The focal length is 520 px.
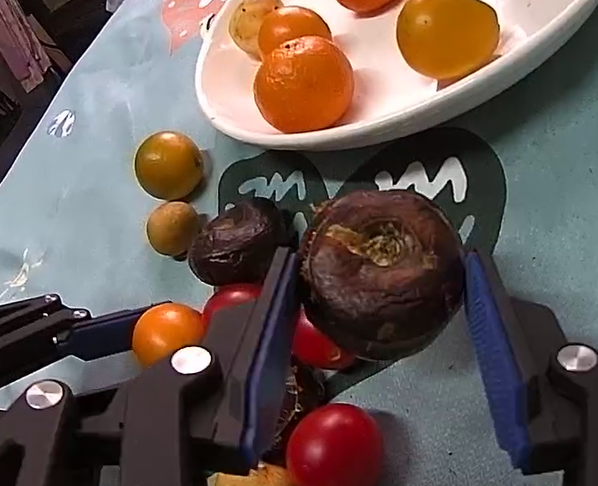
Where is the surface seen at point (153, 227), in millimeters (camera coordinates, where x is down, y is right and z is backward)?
(-5, -74, -256)

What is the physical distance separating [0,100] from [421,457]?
11.525 ft

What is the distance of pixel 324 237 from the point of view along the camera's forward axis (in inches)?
4.69

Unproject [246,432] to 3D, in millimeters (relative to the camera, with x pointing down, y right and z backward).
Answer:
(30, -9, -78)

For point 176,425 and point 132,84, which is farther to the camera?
point 132,84

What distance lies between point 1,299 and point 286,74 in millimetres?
305

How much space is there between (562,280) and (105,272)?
25.1cm

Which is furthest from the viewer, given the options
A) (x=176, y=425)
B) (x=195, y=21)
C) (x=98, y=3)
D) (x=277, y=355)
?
(x=98, y=3)

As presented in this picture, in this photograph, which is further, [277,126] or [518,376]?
[277,126]

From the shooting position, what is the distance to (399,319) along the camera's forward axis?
10.8cm

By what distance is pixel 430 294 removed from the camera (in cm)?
10.8

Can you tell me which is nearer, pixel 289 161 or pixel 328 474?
pixel 328 474

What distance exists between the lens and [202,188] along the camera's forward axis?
0.920 ft

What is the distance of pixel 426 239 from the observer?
113 mm

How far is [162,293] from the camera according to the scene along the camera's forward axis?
0.847 ft

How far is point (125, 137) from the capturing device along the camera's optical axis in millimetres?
370

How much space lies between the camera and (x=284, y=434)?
0.162m

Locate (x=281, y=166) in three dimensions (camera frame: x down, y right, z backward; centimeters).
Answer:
(-3.7, -0.9, -25.2)

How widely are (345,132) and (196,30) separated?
278mm

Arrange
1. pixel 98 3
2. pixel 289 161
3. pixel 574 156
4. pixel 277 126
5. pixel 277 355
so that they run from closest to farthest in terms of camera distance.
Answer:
pixel 277 355
pixel 574 156
pixel 277 126
pixel 289 161
pixel 98 3

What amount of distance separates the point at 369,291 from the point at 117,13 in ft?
1.886

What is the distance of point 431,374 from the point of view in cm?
15.9

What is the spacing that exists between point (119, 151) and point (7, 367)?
0.205 m
